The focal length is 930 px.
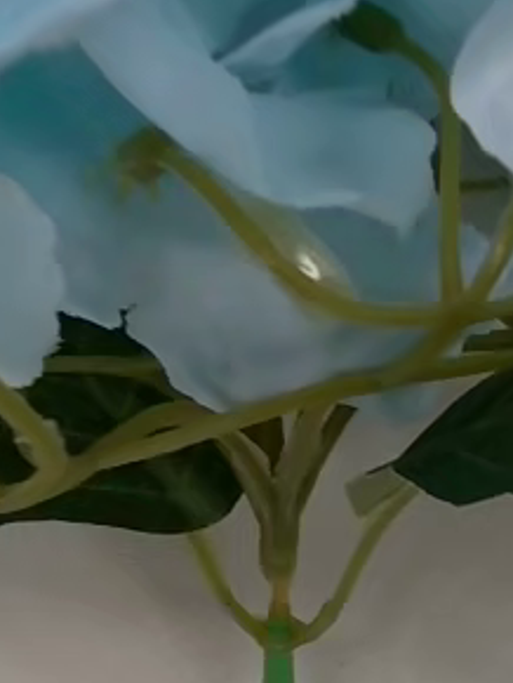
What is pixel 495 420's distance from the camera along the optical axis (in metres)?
0.087

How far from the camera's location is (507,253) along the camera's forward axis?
6.9 centimetres

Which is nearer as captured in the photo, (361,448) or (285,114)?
(285,114)

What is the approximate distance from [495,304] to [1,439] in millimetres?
48

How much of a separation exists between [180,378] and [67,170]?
23mm

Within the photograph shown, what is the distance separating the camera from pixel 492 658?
12.8cm

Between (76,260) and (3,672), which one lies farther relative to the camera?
(3,672)

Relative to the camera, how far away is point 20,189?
72mm

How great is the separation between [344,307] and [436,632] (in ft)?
0.246

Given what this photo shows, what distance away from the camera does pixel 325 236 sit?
0.072 m

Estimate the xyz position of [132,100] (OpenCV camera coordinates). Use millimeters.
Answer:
(-9, -17, 66)

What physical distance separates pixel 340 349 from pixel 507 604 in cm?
6.5

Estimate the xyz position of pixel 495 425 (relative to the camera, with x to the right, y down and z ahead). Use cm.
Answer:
(2.2, 0.8, 8.7)

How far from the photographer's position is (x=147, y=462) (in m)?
0.100

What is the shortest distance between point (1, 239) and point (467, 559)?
0.083 m

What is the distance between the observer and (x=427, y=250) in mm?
73

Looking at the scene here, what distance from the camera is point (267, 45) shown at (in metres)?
0.071

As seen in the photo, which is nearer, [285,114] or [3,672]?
[285,114]

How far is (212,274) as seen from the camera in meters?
0.080

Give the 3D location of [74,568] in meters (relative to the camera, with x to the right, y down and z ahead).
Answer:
(-0.028, 0.035, 0.139)

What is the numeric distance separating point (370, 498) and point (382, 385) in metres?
0.050
